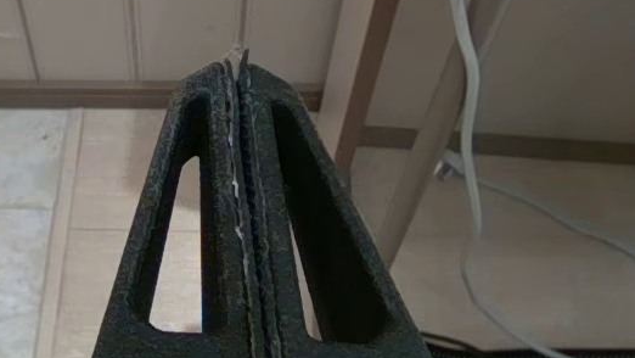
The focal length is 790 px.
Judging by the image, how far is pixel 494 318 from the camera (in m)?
0.886

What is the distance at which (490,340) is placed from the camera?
87.7cm

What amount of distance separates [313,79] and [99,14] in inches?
11.03

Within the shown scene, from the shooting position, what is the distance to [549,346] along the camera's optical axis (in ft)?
2.885

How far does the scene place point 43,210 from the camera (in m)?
0.875

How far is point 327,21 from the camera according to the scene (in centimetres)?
88.7

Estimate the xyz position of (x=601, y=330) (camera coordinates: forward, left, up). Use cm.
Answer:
(89.9, -28.8, -15.5)

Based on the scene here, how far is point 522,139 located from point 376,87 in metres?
0.208

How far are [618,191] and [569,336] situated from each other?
198 mm

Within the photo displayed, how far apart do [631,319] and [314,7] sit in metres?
0.468

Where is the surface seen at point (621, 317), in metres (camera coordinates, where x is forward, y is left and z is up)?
(0.910, -0.311, -0.142)

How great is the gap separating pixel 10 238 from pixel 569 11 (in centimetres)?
63.3

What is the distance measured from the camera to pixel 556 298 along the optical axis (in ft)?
2.987

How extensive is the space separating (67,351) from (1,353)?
6.8cm

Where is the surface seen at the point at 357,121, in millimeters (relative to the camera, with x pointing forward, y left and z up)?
(852, -39, 62)

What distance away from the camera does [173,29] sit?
34.38 inches

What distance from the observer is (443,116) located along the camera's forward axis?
1.702 feet

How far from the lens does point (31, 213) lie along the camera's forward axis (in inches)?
34.18
